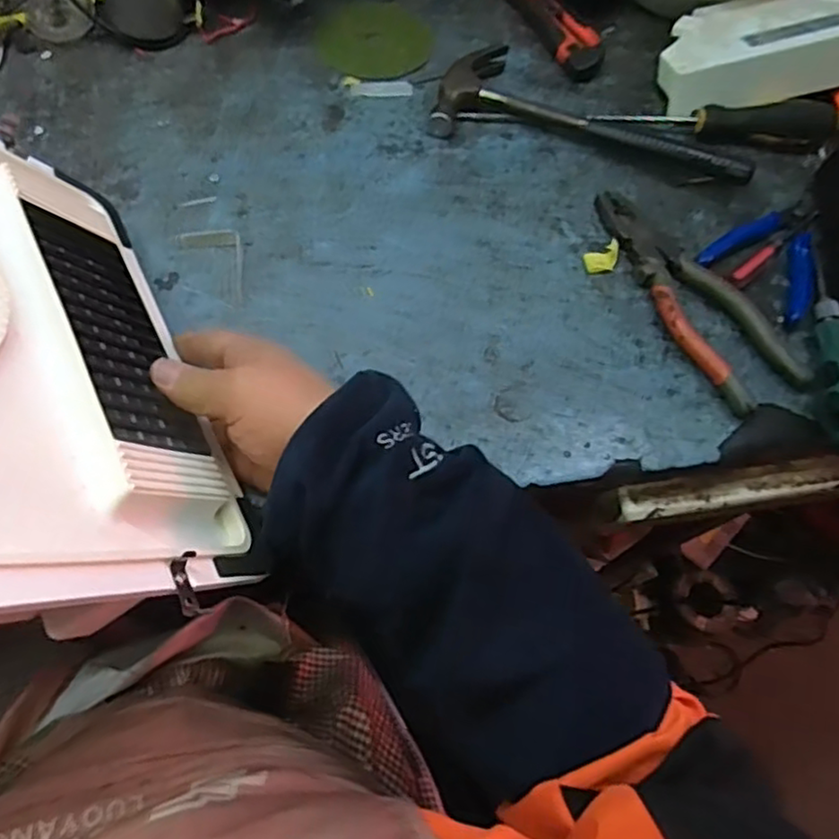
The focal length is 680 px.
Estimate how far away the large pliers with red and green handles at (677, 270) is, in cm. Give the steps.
Edge pixels: (598, 215), (755, 402)
Real size across the line of sight: about 17.5 cm
Size in pixels = sqrt((755 - 598)^2 + (402 - 215)^2) = 244 px
Depth = focal length * real size / size in pixels = 680 * 17.5 / 244 = 48.8 cm
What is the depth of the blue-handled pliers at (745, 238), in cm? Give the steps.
Edge pixels: (708, 244), (806, 317)
Real size across the line of sight: about 9.2 cm
Size in pixels = sqrt((806 - 708)^2 + (317 - 244)^2) = 122 px
Depth = focal length * real size / size in pixels = 680 * 9.2 / 122 = 51.3 cm
